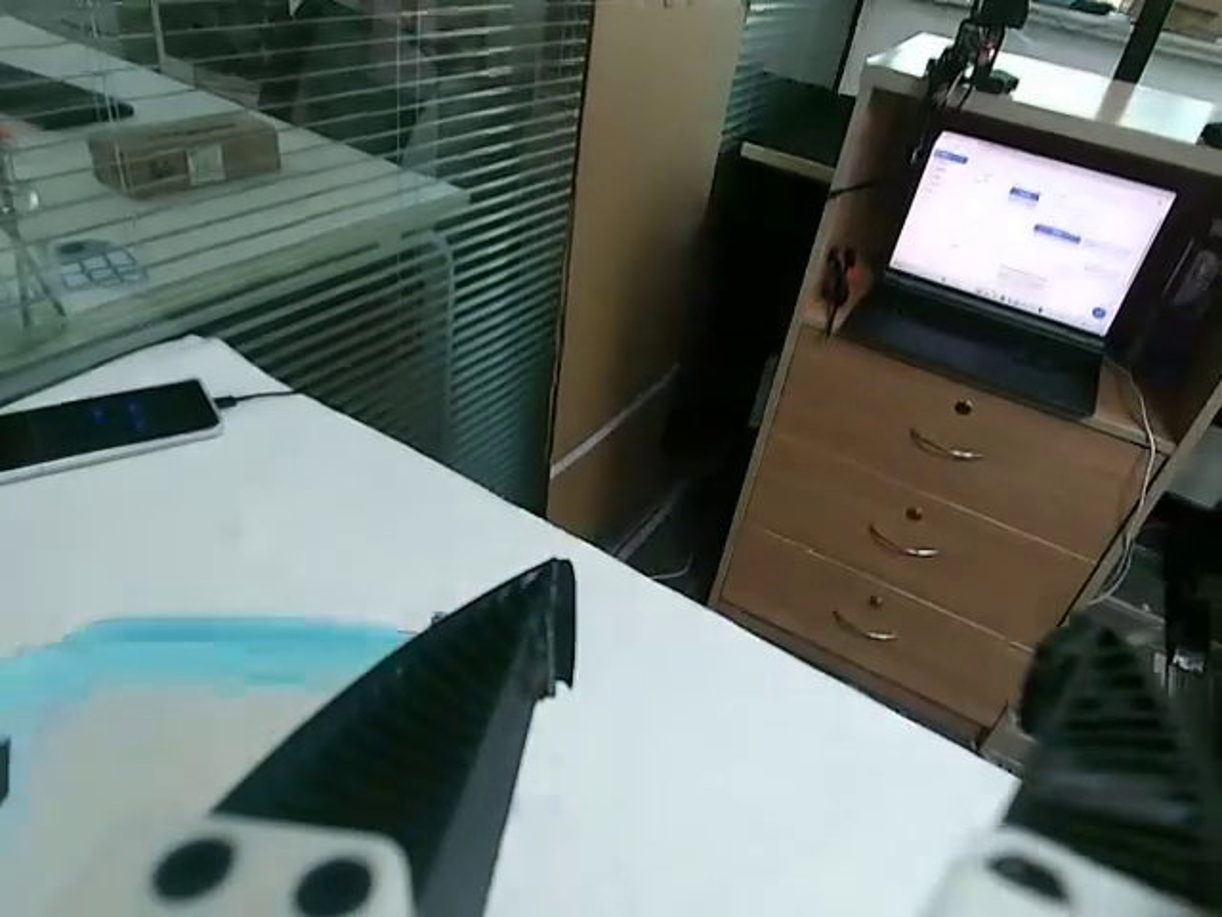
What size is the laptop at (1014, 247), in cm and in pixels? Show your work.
True size ≈ 32.0 cm
Endpoints: (965, 378), (1048, 159)
Size in pixels = √((1048 − 965)² + (378 − 159)²) = 234 px
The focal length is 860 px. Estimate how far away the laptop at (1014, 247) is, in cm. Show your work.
Distance from the camera = focal length × true size ÷ size in pixels = 860 × 32.0 ÷ 234 = 117.6 cm
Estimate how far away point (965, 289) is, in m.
1.293
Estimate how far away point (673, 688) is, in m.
0.534
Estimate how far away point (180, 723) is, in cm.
46.1
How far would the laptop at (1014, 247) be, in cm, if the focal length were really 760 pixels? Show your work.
Distance from the camera = focal length × true size ÷ size in pixels = 760 × 32.0 ÷ 234 = 103.9 cm
